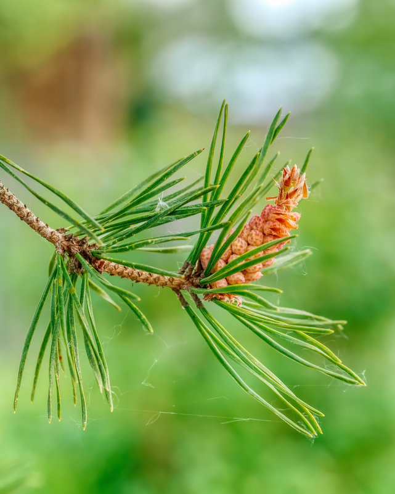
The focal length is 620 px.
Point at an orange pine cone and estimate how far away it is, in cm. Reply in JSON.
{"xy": [262, 232], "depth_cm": 16.2}
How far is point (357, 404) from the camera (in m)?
0.239
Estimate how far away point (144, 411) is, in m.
0.243
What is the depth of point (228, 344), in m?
0.163
